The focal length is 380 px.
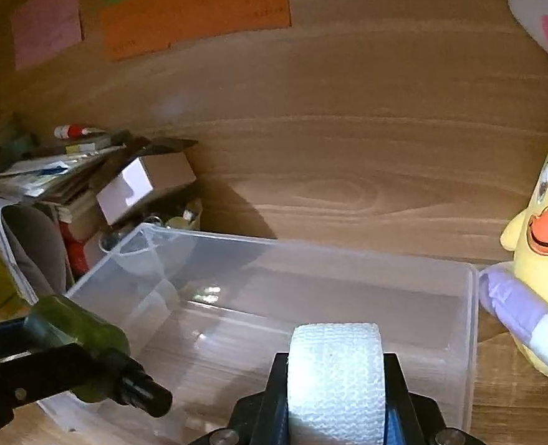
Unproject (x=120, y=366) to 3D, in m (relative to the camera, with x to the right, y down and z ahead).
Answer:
(-0.069, 0.060, 0.151)

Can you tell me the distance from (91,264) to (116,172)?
0.100 meters

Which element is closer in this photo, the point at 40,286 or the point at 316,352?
the point at 316,352

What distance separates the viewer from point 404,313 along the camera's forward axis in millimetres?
243

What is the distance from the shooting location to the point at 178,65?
0.339m

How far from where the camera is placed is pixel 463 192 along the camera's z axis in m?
0.297

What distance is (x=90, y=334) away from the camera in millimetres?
161

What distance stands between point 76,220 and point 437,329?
336mm

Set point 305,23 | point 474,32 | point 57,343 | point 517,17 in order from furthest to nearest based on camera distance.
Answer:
point 305,23 → point 474,32 → point 517,17 → point 57,343

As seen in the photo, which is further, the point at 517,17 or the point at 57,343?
the point at 517,17

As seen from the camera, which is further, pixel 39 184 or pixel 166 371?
pixel 39 184

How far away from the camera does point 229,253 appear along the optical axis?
0.280 meters

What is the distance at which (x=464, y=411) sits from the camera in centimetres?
12.8

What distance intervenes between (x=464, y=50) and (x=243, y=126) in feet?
0.658

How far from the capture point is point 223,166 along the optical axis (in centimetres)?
37.6

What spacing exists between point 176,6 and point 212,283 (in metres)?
0.252

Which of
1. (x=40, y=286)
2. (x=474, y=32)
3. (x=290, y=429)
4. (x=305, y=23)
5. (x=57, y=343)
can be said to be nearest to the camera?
(x=290, y=429)

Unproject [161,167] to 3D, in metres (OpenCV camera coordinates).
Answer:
(-0.105, -0.052, 0.347)

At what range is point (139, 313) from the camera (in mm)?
302

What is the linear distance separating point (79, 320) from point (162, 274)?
160mm

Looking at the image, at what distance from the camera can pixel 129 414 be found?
23.8 centimetres

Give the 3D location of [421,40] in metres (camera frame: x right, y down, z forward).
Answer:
(0.104, -0.141, 0.252)

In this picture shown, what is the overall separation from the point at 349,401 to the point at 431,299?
165mm
